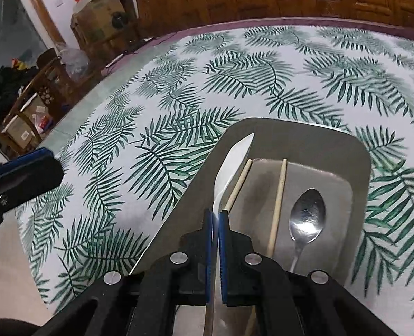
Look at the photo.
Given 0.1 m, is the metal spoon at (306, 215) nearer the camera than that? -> No
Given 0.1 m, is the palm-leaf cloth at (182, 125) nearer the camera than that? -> No
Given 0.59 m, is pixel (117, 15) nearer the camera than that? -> No
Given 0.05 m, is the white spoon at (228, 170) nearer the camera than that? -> No
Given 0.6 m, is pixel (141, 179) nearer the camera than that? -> Yes
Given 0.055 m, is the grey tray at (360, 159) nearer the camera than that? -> No
